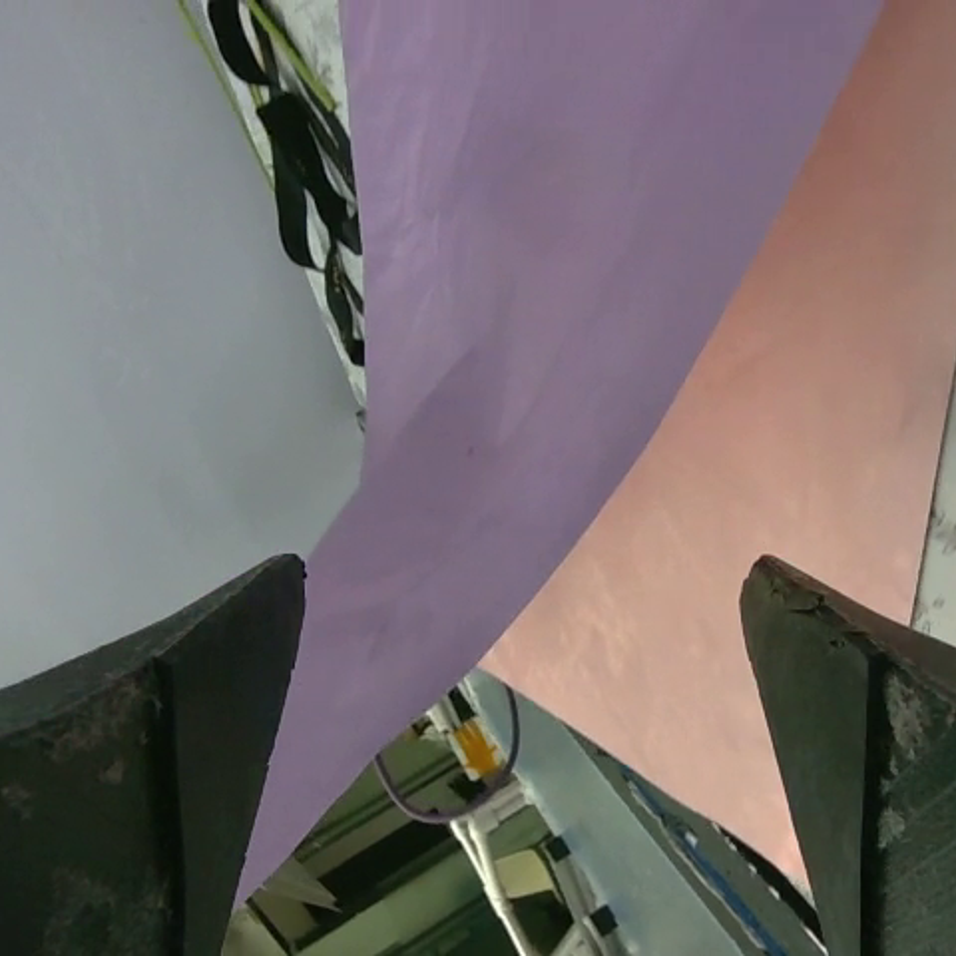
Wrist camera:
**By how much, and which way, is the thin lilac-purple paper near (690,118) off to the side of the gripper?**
0.041 m right

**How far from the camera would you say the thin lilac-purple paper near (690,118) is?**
about 0.181 m

